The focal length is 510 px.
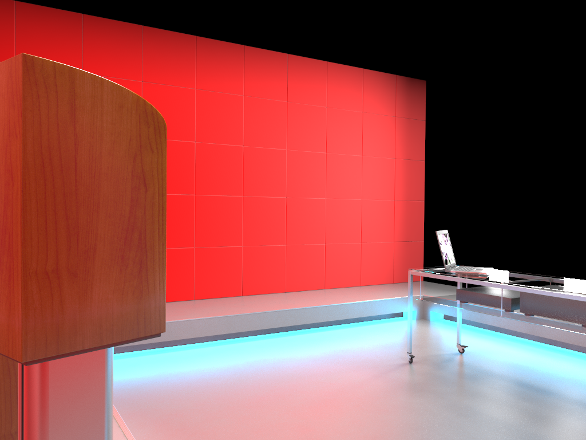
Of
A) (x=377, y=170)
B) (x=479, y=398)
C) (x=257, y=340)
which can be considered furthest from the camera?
(x=377, y=170)

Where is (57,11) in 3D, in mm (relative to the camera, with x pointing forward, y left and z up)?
(4180, 1940, 1718)

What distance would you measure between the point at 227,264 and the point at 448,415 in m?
2.76

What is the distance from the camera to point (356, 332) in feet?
15.3

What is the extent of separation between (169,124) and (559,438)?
3.82 m

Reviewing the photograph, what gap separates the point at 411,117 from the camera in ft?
20.4

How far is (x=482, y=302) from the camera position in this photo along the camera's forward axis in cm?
335

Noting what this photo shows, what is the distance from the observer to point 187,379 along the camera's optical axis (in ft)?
10.8

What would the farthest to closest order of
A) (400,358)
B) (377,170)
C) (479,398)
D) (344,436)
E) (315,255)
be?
(377,170)
(315,255)
(400,358)
(479,398)
(344,436)

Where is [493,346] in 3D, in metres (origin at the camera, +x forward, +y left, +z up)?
(4.19, -1.66, -1.05)

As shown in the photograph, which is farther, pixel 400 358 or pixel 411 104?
pixel 411 104

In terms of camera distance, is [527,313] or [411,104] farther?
[411,104]

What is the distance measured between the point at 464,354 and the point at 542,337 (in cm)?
88

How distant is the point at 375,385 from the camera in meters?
3.23

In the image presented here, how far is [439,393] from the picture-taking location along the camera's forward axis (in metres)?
3.09

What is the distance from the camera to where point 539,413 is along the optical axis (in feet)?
9.16

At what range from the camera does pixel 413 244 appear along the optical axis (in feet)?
20.6

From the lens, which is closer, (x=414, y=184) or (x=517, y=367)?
(x=517, y=367)

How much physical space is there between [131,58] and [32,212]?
4.21 metres

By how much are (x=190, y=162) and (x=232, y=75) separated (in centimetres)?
97

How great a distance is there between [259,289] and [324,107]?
208 cm

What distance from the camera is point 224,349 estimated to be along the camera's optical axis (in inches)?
159

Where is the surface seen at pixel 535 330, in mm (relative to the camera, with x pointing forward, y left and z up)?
(4177, -2000, -907)
